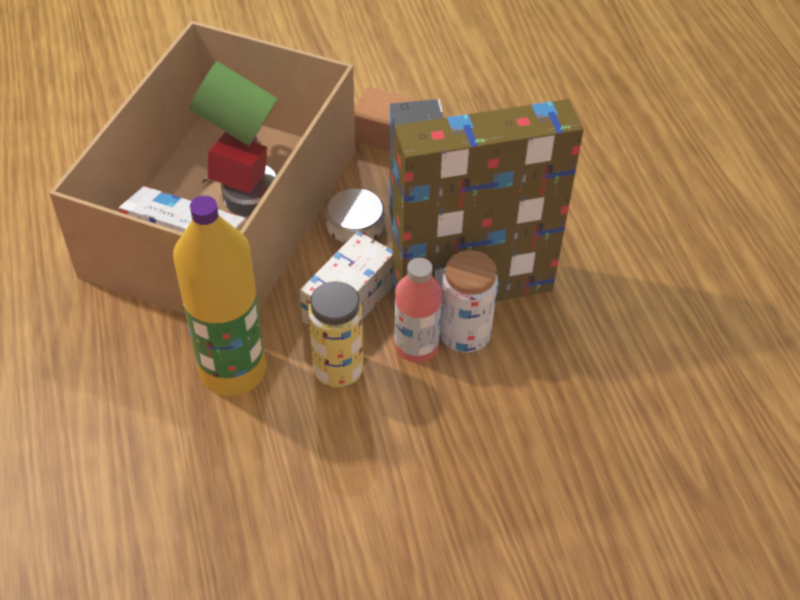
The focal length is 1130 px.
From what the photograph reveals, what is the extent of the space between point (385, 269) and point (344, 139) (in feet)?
0.84

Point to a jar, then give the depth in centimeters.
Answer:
(336, 334), 136.7 centimeters

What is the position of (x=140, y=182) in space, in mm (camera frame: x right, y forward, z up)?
(-381, 1652, 172)

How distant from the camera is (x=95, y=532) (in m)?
1.33

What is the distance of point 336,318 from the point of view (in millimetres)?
1348

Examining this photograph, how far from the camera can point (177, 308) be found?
153.0 centimetres

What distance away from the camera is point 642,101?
1.82 metres

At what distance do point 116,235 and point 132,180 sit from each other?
0.20 meters

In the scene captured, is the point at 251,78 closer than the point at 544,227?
No

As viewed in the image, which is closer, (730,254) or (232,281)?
(232,281)

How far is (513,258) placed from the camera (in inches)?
58.63

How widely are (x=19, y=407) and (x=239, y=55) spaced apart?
604 mm

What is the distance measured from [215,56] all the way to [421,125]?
496 millimetres

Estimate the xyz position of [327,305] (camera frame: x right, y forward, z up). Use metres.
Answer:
(-0.087, 1.359, -0.007)

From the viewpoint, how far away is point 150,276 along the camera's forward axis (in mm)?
1495

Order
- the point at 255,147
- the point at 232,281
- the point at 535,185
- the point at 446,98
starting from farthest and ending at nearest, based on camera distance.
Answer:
the point at 446,98 > the point at 255,147 > the point at 535,185 > the point at 232,281

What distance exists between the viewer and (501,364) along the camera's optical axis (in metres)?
1.49

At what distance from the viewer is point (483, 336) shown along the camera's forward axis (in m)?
1.48
